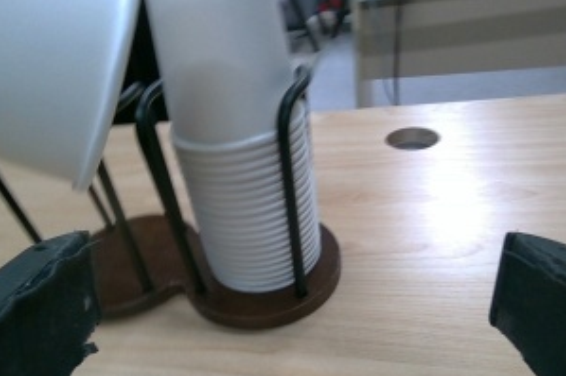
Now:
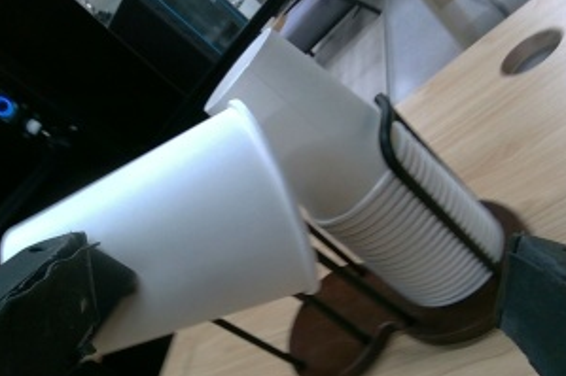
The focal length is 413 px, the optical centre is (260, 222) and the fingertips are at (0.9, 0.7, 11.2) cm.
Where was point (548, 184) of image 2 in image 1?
[371, 237]
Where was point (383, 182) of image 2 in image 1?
[263, 139]
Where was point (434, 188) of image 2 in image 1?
[300, 176]
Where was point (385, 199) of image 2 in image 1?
[254, 156]
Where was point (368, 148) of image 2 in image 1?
[268, 101]
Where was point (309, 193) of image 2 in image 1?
[187, 104]
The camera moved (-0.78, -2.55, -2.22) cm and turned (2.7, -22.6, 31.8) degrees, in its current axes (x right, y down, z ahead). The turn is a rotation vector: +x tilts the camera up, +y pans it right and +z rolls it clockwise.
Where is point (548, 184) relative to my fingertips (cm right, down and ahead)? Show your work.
Same point in image 1: (371, 237)
Lens distortion: small
Without the rotation = (371, 237) rotated by (-2.7, 22.6, -31.8) degrees = (563, 136)
Shift in y = 136 - 184 = -48 px
Pixels from centre = 136 - 222 = -86 px
Depth = (focal length * move down - pixels from centre * move ahead) / shift = (413 * (-2.55) - (-86) * (-2.22)) / (-48) = (-1053.15 - 190.92) / (-48) = -1244.07 / (-48) = 25.9 cm
Right of the camera: about 18.3 cm
Down from the camera: about -2.4 cm
Offset = (right, down, depth) - fingertips = (18.3, -2.4, 25.9) - (0.9, 0.7, 11.2) = (17.4, -3.1, 14.7) cm
Between the fingers? no
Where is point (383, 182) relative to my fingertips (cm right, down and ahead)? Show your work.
Same point in image 1: (263, 139)
Lens distortion: small
Without the rotation = (263, 139) rotated by (-2.7, 22.6, -31.8) degrees = (382, 119)
Shift in y = 119 - 182 = -63 px
Pixels from centre = 119 - 222 = -103 px
Depth = (focal length * move down - pixels from centre * move ahead) / shift = (413 * (-2.55) - (-103) * (-2.22)) / (-63) = (-1053.15 - 228.66) / (-63) = -1281.81 / (-63) = 20.3 cm
Right of the camera = (x - centre x) * depth / focal length = (383 - 260) * 20.3 / 413 = 6.0 cm
Down from the camera = (y - centre y) * depth / focal length = (182 - 222) * 20.3 / 413 = -2.0 cm
Offset = (right, down, depth) - fingertips = (6.0, -2.0, 20.3) - (0.9, 0.7, 11.2) = (5.1, -2.7, 9.1) cm
Between the fingers? no
